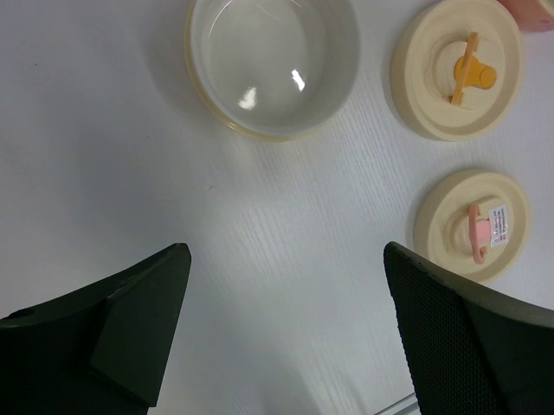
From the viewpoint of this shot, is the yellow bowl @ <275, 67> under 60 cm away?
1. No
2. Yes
2
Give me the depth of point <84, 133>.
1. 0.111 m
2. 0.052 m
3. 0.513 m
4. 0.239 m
4
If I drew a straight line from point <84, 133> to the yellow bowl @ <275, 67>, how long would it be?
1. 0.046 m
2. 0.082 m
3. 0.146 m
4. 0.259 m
3
